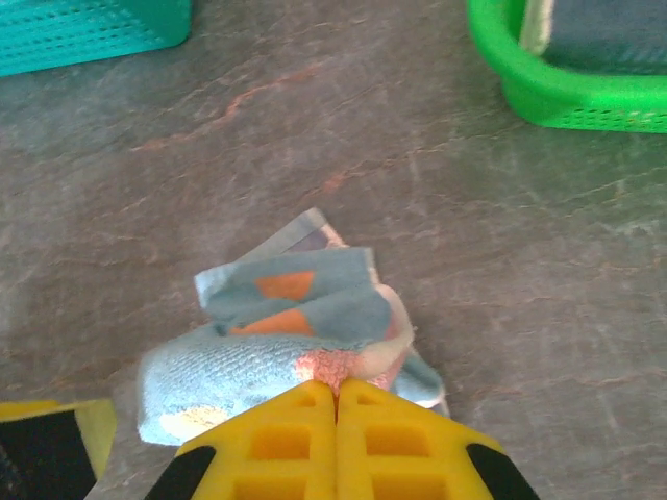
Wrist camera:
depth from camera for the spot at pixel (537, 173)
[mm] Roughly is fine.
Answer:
280 millimeters.
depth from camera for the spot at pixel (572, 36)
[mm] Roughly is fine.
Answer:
244 millimeters.
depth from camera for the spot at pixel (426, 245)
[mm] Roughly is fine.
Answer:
286 millimeters.
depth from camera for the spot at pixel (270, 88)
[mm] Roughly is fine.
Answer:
338 millimeters.
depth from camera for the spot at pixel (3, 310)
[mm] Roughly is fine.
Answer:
348 millimeters.
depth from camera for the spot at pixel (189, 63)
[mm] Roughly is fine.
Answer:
361 millimeters.
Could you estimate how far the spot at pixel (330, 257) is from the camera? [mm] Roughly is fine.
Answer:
291 millimeters.
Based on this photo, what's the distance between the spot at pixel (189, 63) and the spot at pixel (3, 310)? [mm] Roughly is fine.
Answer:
269 millimeters.
